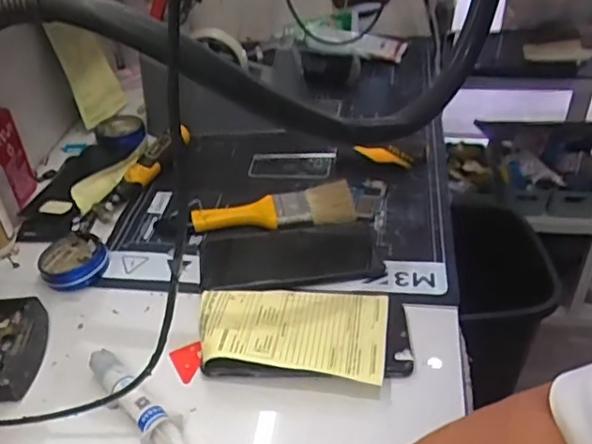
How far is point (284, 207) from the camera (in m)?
0.608
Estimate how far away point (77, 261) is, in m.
0.581
